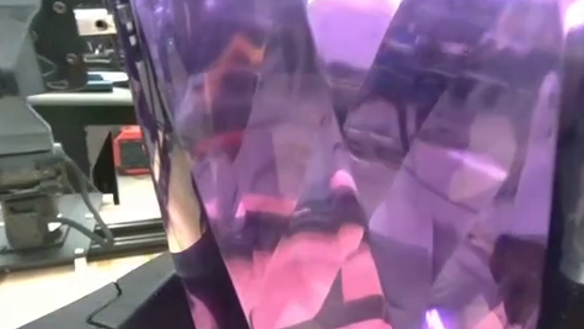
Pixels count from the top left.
Q1. What distance is there between the spot at column 226, row 54 and the spot at column 31, row 180 (millimeters)? Reply in plain English.
A1. Approximately 515 mm.

Q2. distance from camera to the spot at column 226, row 54 (millimeters)? Reply in plain English.
A2. Its depth is about 57 mm.

Q3. I want to know how far the spot at column 412, row 302 is from the camera. I need it in millimeters. Reply in plain English.
A3. I'd estimate 64 mm.

Q4. Compared with the spot at column 31, row 180, is the spot at column 137, row 79 farther from the camera? (yes/no)
A4. No

